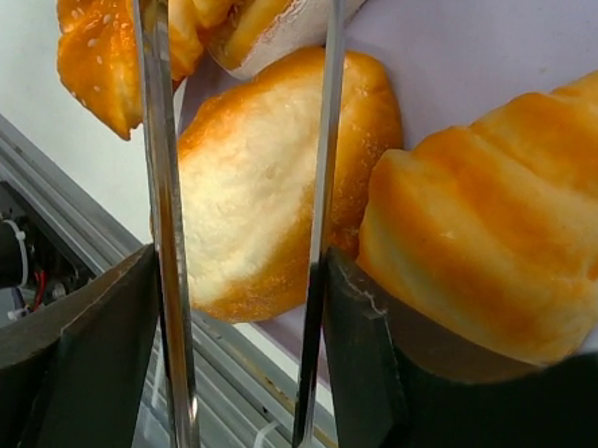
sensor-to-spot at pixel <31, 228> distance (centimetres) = 47.9
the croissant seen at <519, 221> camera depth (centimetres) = 14.8
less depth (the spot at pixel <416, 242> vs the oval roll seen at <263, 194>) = spot at pixel <416, 242>
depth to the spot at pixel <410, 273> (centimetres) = 16.3
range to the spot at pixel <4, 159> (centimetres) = 55.5
